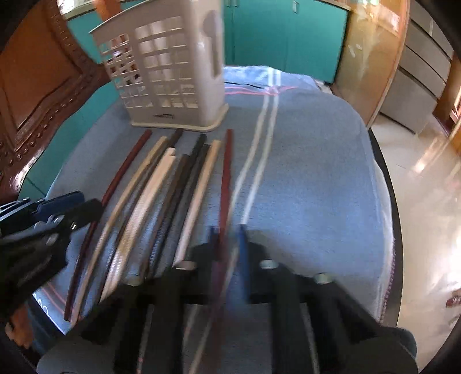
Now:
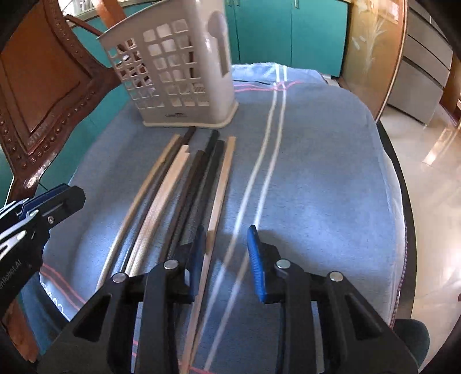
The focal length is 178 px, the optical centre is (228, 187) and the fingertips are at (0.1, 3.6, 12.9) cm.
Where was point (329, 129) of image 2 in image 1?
[320, 137]
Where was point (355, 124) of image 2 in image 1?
[347, 133]
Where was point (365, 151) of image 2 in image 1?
[356, 160]
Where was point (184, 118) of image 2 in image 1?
[172, 119]
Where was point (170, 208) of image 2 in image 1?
[154, 213]
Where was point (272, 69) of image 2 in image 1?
[265, 72]
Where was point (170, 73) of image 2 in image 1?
[160, 72]
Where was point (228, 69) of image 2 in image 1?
[220, 71]
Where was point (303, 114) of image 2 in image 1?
[295, 121]
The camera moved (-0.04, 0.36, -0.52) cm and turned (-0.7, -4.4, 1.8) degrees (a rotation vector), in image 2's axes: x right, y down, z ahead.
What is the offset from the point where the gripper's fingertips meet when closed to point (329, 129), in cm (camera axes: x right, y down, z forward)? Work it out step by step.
Same point in image 1: (320, 137)
Lens distortion: too large to triangulate
Depth: about 16.1 cm
Right of the camera: about 10.8 cm
Down from the camera: about -6.2 cm
From the fingertips = (right, down, depth) - fingertips = (10.8, -6.2, 16.1) - (0.1, 3.6, 12.9) = (10.7, -9.8, 3.2) cm
Would closing now pinch that exact spot? no
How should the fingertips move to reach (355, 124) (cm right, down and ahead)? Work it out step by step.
Same point in image 1: (347, 133)
Lens distortion: too large to triangulate
Depth: about 15.5 cm
Right of the camera: about 14.5 cm
Down from the camera: about -7.1 cm
From the fingertips = (right, down, depth) - fingertips = (14.5, -7.1, 15.5) - (0.1, 3.6, 12.9) = (14.4, -10.7, 2.6) cm
Would closing now pinch that exact spot? no
